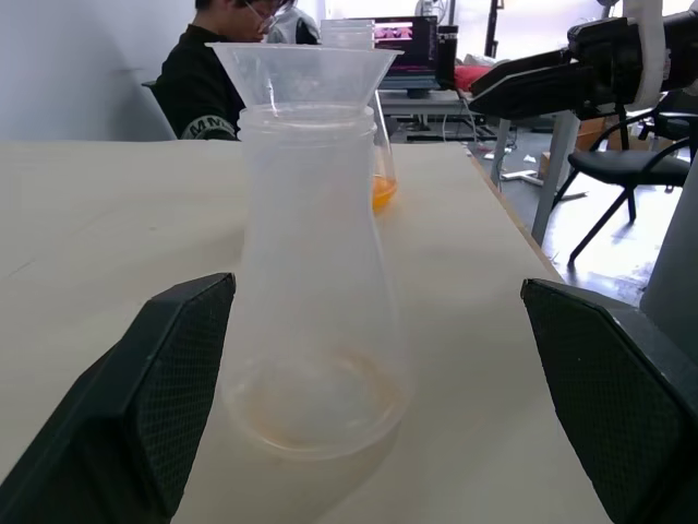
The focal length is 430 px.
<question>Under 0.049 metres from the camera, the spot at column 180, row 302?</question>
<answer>No.</answer>
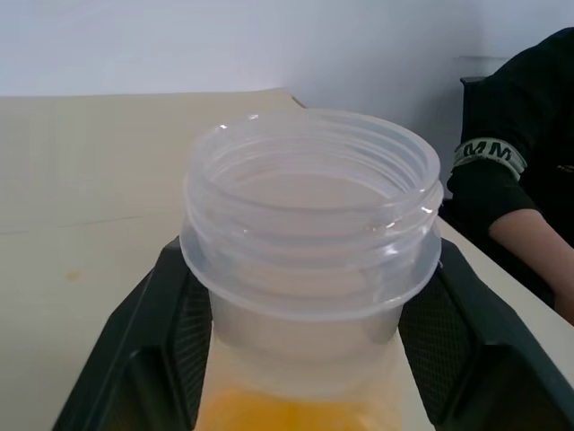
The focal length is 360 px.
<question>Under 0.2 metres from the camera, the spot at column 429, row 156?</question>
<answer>Yes.</answer>
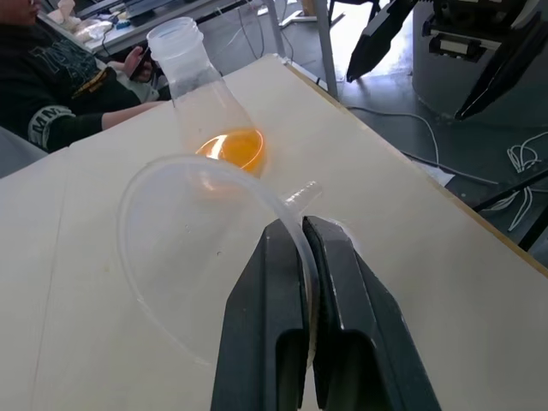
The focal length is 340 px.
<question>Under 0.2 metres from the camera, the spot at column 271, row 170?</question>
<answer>No.</answer>
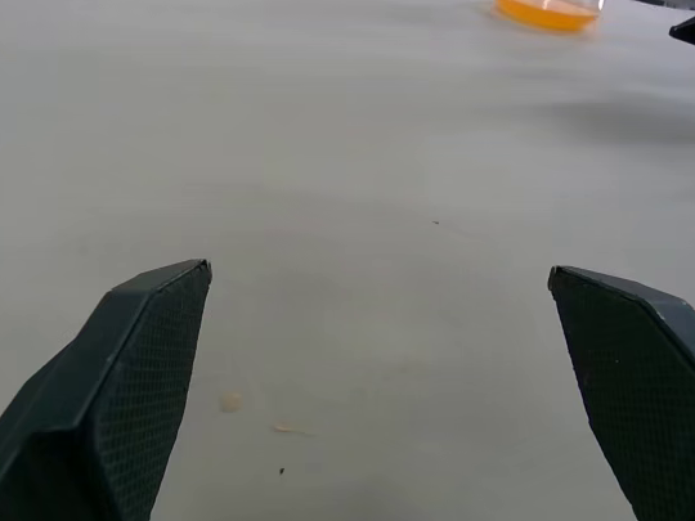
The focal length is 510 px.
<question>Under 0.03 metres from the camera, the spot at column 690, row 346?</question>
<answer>No.</answer>
